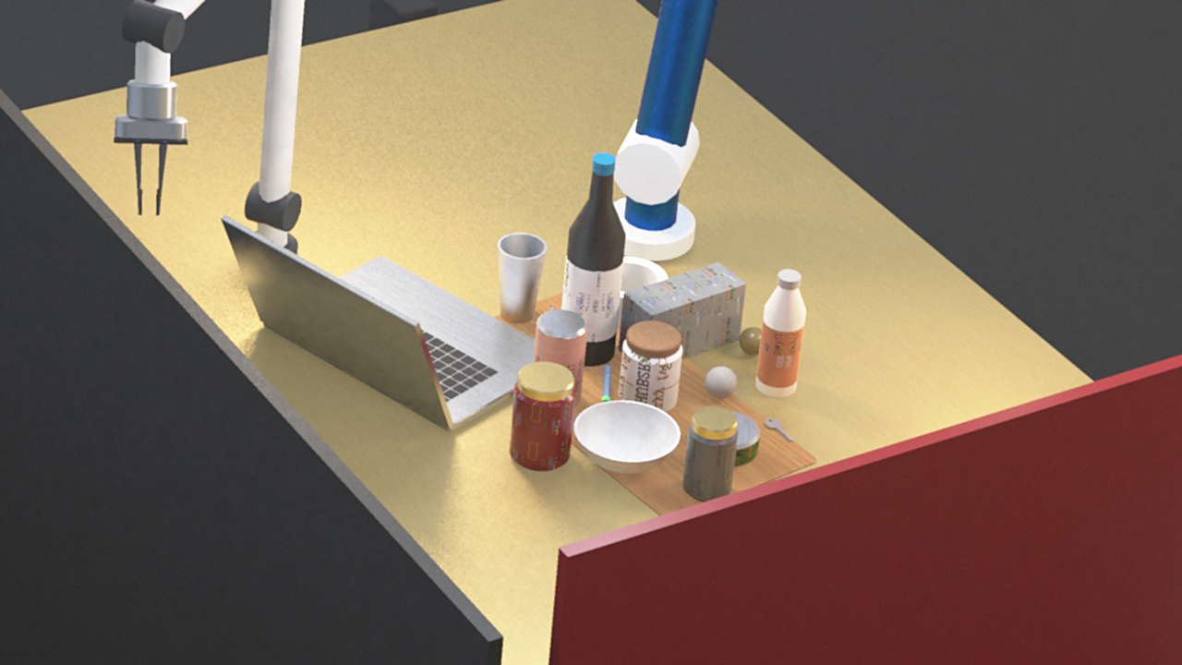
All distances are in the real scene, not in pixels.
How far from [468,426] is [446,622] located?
23.68 inches

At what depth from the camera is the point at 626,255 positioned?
5439mm

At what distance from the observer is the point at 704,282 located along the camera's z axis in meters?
5.23

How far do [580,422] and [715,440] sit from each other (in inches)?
8.13

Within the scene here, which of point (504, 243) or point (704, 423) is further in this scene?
point (504, 243)

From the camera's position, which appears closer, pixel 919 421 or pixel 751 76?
pixel 919 421

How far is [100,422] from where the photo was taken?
5.29 m

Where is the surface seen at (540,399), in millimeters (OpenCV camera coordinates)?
(-64, 85, 4935)

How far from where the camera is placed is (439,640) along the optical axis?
453.8 cm

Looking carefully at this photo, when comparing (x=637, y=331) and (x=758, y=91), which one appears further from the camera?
(x=758, y=91)

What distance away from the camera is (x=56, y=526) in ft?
18.14

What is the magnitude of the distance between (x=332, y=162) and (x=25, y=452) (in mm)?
602

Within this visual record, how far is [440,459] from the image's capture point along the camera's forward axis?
500.5cm

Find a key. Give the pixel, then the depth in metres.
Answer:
(777,426), 5.117 metres

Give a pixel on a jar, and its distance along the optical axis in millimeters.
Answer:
(542,417), 4945 millimeters

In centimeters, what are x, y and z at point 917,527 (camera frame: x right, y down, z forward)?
(39.6, 23.7, 473.5)

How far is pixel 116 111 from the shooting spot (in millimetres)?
5667

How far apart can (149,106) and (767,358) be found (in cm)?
88.7

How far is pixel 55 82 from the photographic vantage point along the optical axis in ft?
24.67
